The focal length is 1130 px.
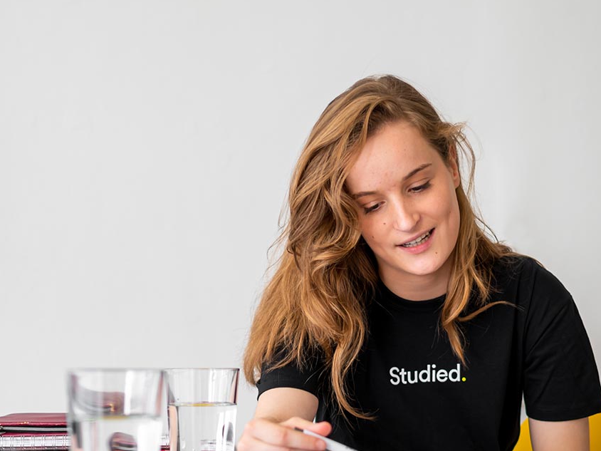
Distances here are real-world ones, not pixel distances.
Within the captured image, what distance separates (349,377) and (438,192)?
371mm

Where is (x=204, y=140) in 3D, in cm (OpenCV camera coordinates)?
(-28, -25, 337)

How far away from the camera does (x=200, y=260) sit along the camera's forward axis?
3343 millimetres

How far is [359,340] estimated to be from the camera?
6.56 feet

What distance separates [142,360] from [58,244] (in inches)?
15.9

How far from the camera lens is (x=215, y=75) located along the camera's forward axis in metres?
3.39

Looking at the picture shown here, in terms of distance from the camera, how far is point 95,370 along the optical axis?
958 mm

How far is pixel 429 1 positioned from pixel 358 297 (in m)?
1.77

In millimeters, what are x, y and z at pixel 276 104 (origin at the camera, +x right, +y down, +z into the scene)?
(-67, -358, 3434)

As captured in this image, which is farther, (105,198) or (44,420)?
(105,198)

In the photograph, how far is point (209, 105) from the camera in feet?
11.1

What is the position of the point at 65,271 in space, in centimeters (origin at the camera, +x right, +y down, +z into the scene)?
(-65, 13, 322)

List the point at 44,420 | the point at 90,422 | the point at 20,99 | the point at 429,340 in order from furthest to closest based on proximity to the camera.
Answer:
the point at 20,99
the point at 429,340
the point at 44,420
the point at 90,422

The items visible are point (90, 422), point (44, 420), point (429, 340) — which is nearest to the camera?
point (90, 422)

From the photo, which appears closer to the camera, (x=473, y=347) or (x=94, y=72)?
(x=473, y=347)

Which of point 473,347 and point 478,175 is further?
point 478,175

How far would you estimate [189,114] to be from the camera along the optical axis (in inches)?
132

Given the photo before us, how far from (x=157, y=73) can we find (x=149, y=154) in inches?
9.3

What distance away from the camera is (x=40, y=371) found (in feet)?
10.4

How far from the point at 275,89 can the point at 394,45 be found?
415 mm

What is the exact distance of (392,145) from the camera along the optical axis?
77.5 inches

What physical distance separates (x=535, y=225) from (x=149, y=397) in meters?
2.72

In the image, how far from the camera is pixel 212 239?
3.35 m
